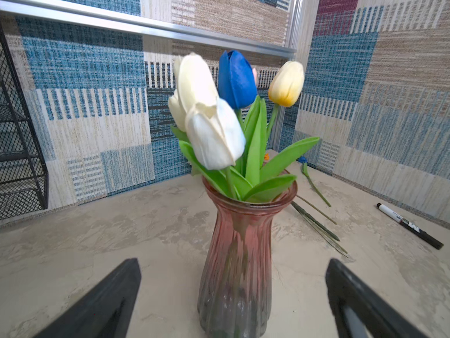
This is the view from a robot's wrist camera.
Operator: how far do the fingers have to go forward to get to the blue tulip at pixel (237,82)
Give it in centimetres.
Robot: about 9.4 cm
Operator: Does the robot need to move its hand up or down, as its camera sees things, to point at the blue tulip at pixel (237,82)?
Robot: up
